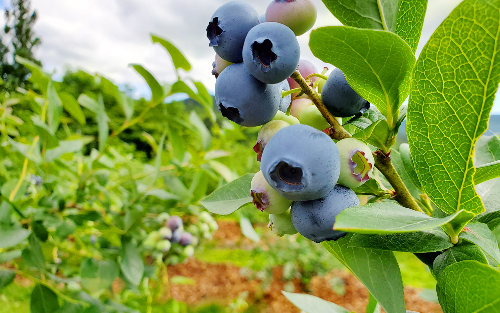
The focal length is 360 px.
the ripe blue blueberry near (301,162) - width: 1.7 cm
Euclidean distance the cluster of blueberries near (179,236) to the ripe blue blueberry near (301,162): 30.0 cm
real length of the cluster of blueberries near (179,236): 7.8 cm
